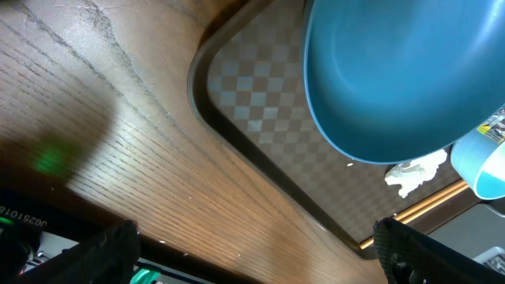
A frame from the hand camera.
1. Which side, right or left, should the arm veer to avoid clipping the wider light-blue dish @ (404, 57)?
Left
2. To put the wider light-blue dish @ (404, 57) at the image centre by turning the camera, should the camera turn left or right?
Right
